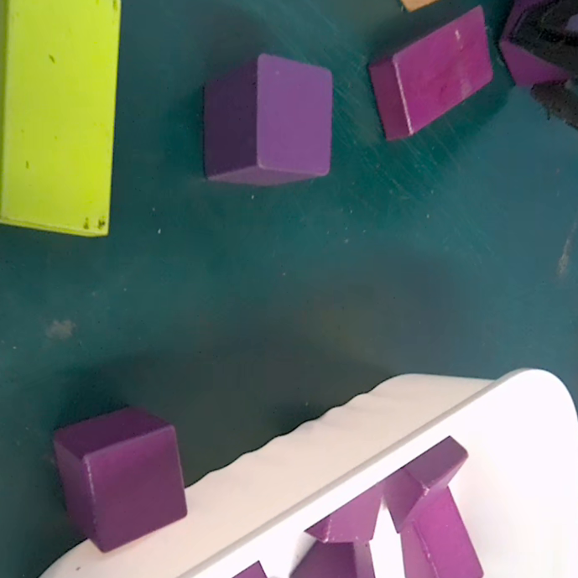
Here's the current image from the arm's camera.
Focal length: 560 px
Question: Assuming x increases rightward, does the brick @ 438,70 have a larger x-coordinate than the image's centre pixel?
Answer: Yes.

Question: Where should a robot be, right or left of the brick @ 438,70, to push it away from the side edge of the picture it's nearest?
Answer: Right.

